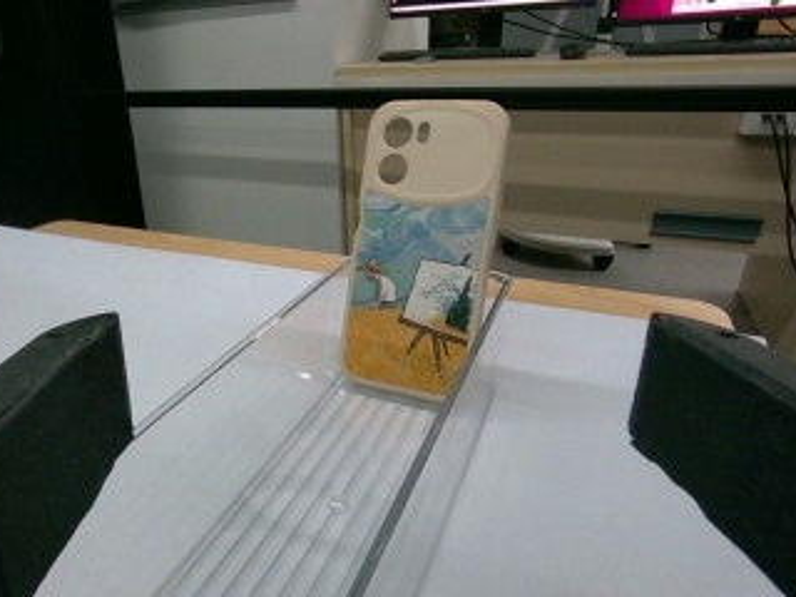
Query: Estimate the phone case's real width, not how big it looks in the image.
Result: 0.080 m
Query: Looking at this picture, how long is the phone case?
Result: 0.165 m
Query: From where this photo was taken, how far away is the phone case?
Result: 0.304 m
